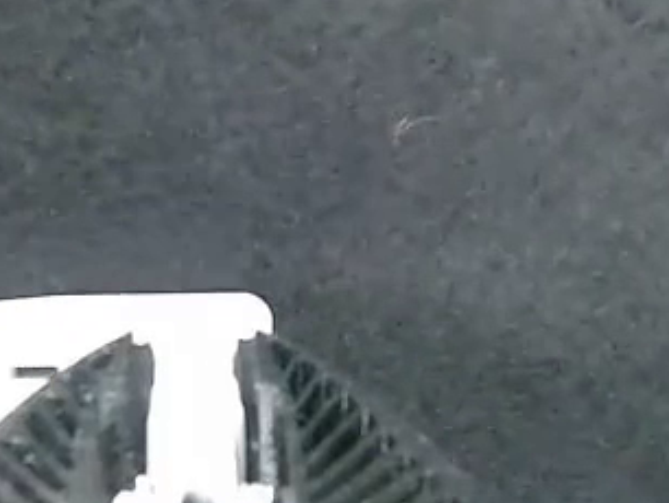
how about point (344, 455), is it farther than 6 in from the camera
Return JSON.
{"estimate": false}

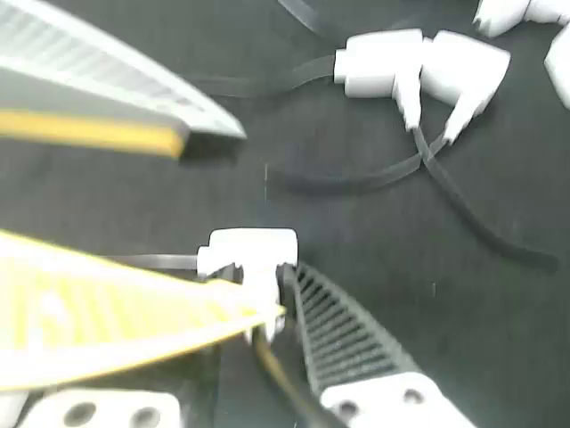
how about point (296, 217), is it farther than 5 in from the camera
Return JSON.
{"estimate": true}

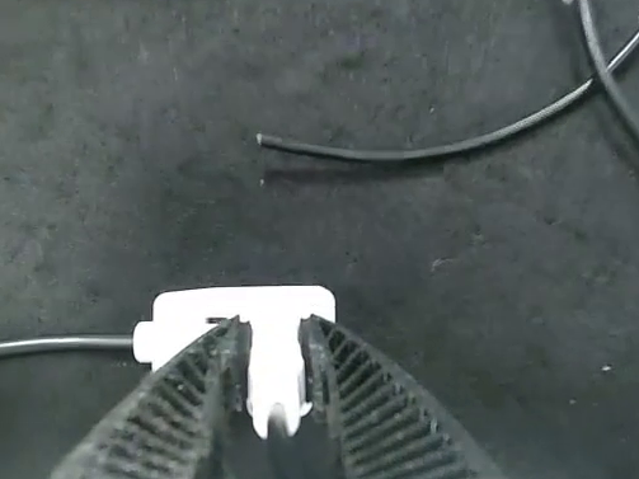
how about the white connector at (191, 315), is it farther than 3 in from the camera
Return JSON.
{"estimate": true}

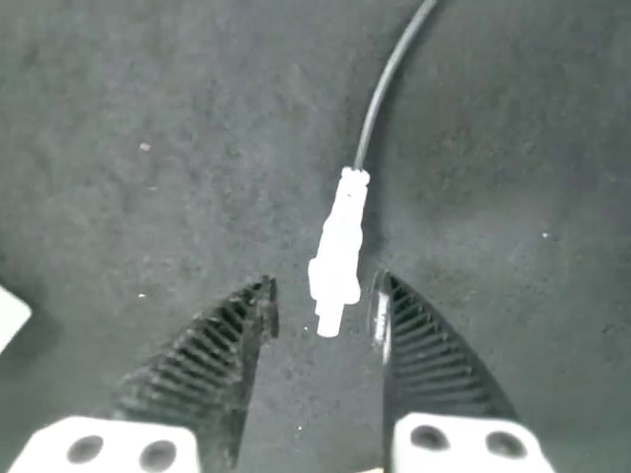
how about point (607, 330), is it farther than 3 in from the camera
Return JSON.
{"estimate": true}

